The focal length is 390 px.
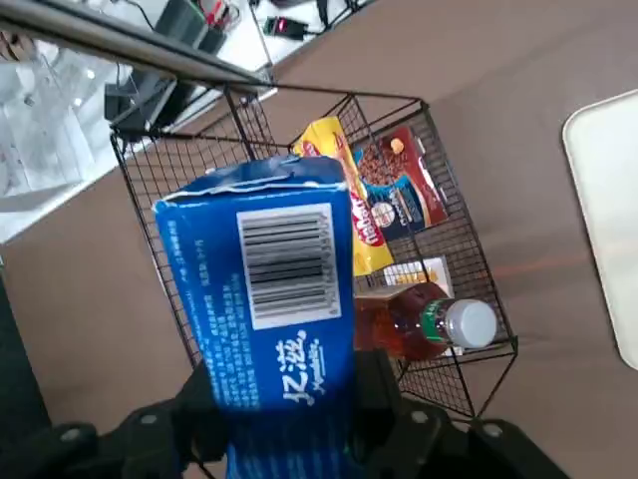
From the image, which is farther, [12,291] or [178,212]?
[12,291]

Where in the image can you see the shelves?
[244,125]

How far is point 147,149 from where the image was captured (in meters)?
0.91

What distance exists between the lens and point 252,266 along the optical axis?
0.308 feet

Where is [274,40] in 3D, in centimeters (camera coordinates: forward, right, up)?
(70.9, -8.8, 37.5)

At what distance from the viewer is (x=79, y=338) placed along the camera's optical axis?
116.4 cm

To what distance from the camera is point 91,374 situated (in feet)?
3.83

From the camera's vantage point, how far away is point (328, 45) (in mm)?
670

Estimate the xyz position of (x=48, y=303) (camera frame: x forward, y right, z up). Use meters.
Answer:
(1.212, -0.869, -0.192)

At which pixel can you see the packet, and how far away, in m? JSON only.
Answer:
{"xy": [270, 298], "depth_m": 0.098}

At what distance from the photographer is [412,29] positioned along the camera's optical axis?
60.6cm

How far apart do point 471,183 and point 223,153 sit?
495mm

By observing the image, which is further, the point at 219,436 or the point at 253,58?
the point at 253,58

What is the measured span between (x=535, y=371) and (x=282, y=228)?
65.1cm

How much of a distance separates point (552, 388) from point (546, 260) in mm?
203

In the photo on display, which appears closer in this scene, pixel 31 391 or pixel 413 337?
pixel 413 337

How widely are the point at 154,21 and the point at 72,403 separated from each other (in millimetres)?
1173

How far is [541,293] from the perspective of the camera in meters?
0.58

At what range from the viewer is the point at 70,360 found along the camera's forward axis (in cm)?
120.8
